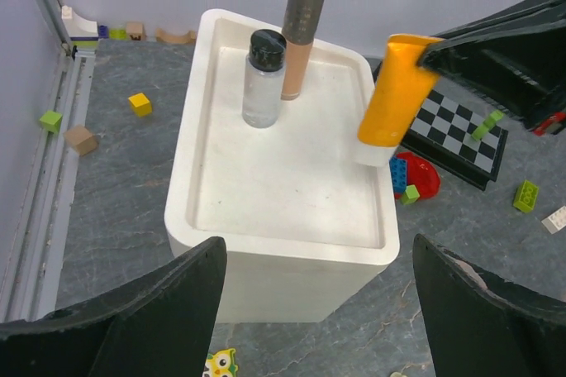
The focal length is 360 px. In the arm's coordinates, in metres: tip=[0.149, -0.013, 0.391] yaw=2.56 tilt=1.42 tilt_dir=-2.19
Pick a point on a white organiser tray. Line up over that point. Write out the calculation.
White organiser tray: pixel (272, 190)
Where the gripper would land: (255, 357)
Gap right in the picture ≈ -0.011 m (measured parallel to the ground, though from here the point appears right of the landing spot)
Gap up in the picture ≈ 0.113 m
Picture right, in the arm's axes = (cos(yaw), sin(yaw)) = (cos(2.56), sin(2.56)) = (-0.836, 0.549)
Picture up, in the arm's axes = (-sin(yaw), cos(yaw)) = (-0.549, -0.836)
Move = gap right * picture right + gap up * picture up = -0.011 * (-0.836, 0.549) + 0.113 * (-0.549, -0.836) = (-0.053, -0.101) m
New position = tip + move = (0.149, -0.013) + (-0.053, -0.101) = (0.096, -0.114) m
Distance to move = sqrt((-0.053)^2 + (-0.101)^2) = 0.114 m
Lined up already (within 0.02 m)? 0.114 >= 0.02, so no
